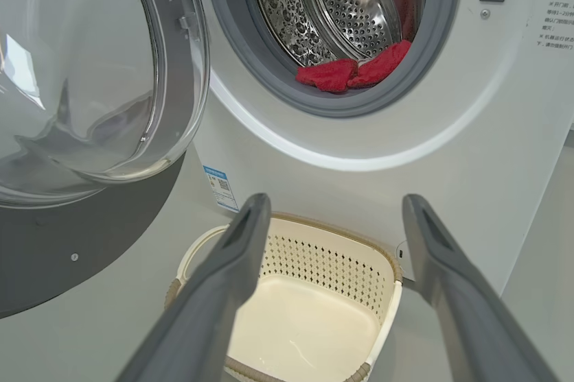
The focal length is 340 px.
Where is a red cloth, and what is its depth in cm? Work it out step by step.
Position in the image: (330, 75)
Edge pixels: (304, 84), (356, 73)
Size in the image = sqrt((356 - 304)**2 + (84 - 73)**2) = 53 px
True size ~ 7.6 cm
Depth = focal length * true size / size in the image = 340 * 7.6 / 53 = 48.8 cm
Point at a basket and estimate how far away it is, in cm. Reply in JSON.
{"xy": [318, 313], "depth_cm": 52.9}
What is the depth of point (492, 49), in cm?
31.2
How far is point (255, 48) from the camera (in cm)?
47.9
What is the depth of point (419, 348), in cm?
48.0
